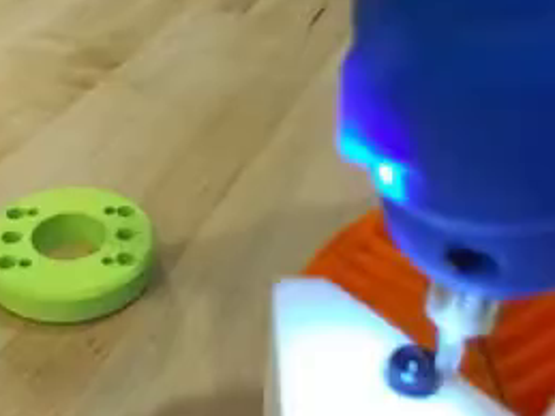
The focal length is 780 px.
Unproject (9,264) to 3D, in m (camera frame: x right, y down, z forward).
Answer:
(-0.132, 0.028, 0.381)

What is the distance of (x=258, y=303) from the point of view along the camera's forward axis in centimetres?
39.8

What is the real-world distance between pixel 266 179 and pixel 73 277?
0.154 m

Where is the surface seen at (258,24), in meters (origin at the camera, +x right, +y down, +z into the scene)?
(-0.017, -0.157, 0.662)

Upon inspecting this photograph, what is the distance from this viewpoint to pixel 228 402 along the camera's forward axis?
1.142 feet

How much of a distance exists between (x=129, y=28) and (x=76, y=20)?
0.047 m

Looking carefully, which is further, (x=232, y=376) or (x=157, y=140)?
(x=157, y=140)

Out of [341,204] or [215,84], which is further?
[215,84]

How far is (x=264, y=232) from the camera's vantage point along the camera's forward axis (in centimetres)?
44.3

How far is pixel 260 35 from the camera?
647 millimetres

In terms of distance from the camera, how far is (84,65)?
1.905 feet

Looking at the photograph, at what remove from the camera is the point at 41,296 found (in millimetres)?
362

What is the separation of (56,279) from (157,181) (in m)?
0.119

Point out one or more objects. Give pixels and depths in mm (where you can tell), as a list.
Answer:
- green disc (69,251): 410 mm
- screw (410,369)

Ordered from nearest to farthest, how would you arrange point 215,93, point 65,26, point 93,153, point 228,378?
point 228,378
point 93,153
point 215,93
point 65,26

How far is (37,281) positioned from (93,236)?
4.9 centimetres

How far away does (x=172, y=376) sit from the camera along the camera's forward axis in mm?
357

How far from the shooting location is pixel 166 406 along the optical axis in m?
0.344
